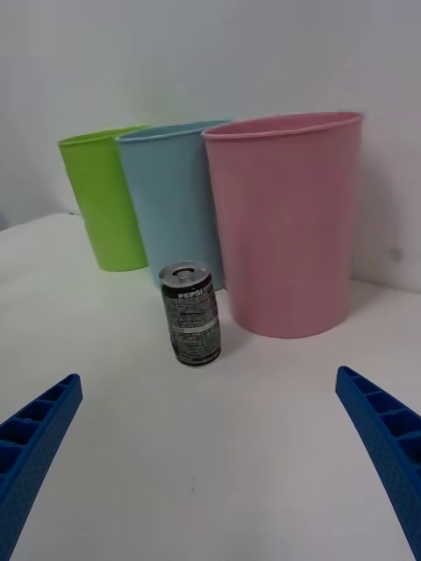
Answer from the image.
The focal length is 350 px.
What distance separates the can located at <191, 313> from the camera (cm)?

approximately 33.9 cm

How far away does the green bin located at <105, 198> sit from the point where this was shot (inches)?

approximately 21.6 in

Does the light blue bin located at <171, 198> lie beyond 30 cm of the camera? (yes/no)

yes

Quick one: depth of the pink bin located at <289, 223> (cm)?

approximately 32.8 cm

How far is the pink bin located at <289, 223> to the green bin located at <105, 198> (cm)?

approximately 33.5 cm

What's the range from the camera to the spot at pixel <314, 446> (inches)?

approximately 10.8 in

